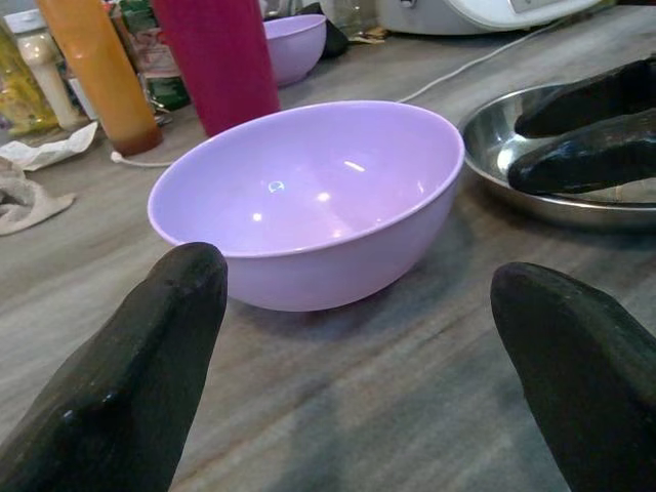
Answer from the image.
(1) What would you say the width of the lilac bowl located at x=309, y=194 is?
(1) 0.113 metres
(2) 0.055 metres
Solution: 1
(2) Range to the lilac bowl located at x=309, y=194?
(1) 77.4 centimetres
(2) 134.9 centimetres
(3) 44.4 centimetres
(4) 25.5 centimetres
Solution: 4
